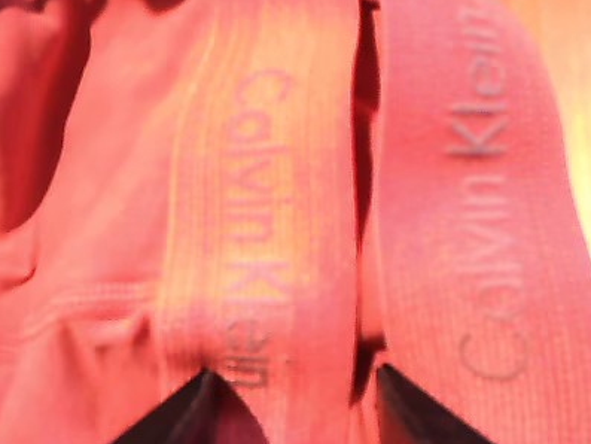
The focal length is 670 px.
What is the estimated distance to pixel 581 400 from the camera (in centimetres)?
11.8

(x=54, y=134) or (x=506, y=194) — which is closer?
(x=506, y=194)

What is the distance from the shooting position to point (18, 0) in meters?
0.176

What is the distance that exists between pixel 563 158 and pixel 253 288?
6.7 centimetres

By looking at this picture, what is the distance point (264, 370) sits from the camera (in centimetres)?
12.5

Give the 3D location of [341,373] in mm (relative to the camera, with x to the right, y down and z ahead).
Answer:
(9, 28, 124)

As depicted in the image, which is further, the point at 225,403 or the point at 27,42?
the point at 27,42

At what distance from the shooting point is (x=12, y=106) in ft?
0.573

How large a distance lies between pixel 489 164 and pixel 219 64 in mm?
64

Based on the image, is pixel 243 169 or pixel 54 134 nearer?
pixel 243 169

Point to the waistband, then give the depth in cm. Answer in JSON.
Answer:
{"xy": [264, 175], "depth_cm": 13.8}

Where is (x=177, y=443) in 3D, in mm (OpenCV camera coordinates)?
(-18, 33, 100)

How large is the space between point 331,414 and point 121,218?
66mm

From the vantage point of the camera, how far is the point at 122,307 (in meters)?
0.144

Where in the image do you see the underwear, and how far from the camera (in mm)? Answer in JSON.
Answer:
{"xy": [11, 251], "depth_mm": 181}

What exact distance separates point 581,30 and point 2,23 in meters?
0.138

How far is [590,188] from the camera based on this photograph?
0.442ft

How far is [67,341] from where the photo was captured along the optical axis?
149mm

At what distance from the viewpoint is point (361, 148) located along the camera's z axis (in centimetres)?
14.2
